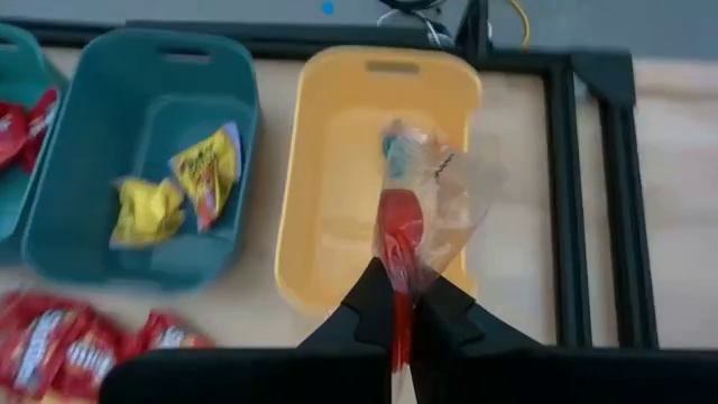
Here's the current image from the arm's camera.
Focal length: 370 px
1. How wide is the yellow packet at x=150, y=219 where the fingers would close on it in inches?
2.2 inches
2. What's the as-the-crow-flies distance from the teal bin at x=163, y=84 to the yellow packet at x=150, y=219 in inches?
5.3 inches
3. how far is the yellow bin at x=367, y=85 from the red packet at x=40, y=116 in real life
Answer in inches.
12.3 inches
